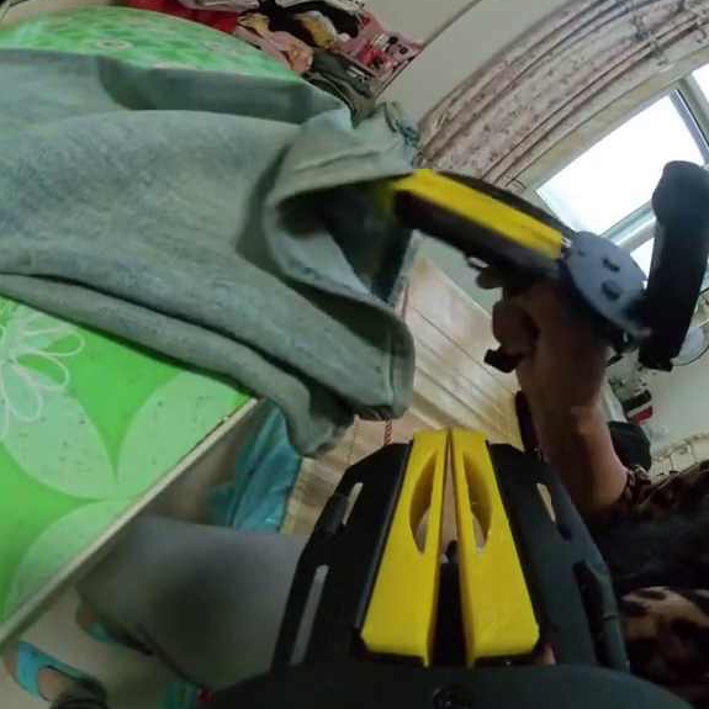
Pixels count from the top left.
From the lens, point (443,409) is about 0.86 m away.
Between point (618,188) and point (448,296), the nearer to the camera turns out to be point (448,296).
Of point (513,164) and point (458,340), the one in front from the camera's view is point (458,340).
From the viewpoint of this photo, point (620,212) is 2.00 m away.
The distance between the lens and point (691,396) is 1.81 m.
